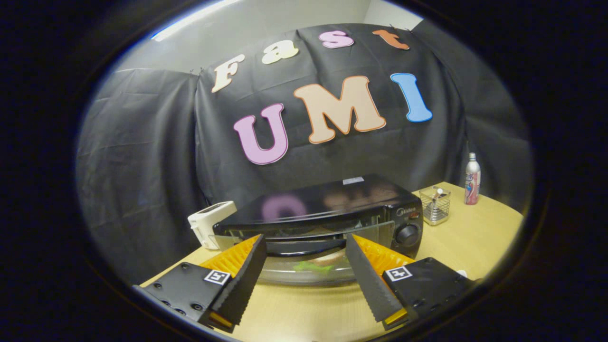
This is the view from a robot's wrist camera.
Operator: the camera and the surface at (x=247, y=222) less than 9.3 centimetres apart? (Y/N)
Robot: N.
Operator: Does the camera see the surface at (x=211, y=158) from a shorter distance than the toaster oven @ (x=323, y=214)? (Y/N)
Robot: N.
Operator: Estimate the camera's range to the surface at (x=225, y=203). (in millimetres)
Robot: Around 653 millimetres.
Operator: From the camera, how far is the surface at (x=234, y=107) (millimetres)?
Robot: Around 705 millimetres.
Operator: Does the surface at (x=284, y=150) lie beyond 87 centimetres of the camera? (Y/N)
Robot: N.
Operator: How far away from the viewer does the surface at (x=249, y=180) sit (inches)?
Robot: Around 29.6 inches.
